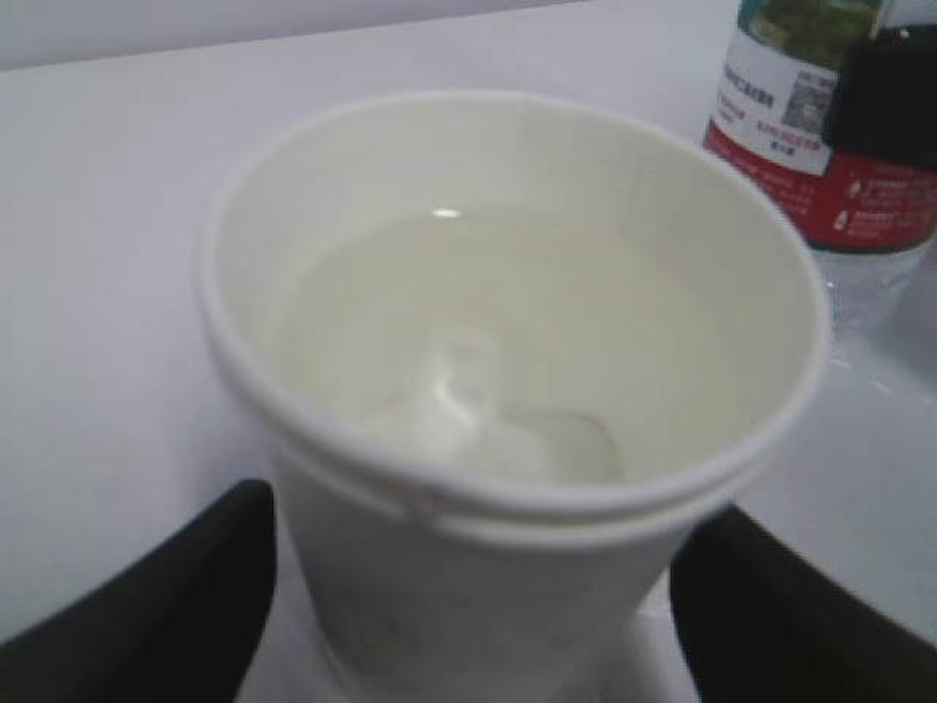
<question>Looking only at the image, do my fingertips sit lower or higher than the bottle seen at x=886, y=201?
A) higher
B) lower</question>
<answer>B)</answer>
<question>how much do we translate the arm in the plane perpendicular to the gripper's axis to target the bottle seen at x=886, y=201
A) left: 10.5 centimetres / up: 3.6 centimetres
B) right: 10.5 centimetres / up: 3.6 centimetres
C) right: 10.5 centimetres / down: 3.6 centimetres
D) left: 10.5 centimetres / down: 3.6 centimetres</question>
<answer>B)</answer>
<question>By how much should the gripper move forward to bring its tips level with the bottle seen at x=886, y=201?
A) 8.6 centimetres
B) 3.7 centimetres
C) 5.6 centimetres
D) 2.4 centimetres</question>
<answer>A)</answer>
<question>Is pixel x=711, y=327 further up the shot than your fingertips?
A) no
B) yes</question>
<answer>B)</answer>
